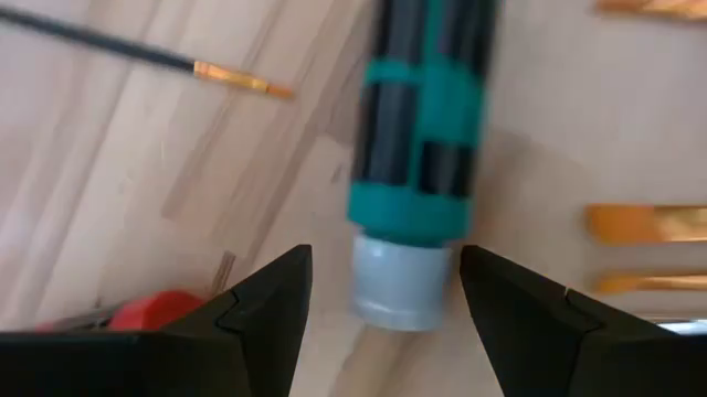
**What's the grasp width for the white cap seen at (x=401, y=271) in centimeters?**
2.5 centimeters

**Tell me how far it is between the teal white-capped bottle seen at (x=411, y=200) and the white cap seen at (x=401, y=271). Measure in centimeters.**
1.9 centimeters

